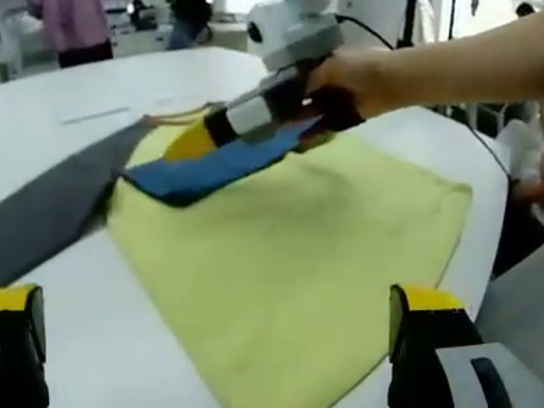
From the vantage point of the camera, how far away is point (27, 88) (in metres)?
0.555

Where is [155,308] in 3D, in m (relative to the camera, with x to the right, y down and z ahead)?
(-0.073, 0.071, 0.176)

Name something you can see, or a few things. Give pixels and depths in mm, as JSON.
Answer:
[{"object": "yellow template", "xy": [315, 255], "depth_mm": 236}]

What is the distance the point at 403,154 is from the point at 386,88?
8.49 inches

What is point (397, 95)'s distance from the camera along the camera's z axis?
225 mm

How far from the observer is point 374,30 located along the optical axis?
13.650ft

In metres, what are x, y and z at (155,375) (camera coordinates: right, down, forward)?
(-0.060, 0.101, 0.140)

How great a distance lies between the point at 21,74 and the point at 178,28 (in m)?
1.310

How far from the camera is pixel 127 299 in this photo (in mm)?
177

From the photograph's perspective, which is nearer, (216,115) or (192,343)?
(192,343)

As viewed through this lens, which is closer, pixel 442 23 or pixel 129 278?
pixel 129 278

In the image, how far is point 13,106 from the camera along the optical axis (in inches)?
17.49

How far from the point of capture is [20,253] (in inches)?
6.92

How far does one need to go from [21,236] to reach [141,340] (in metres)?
0.150

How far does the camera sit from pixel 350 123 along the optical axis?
0.261 m

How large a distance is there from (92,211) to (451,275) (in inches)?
12.93

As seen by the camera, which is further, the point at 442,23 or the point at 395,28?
the point at 395,28

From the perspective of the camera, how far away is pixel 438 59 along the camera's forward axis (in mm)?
195
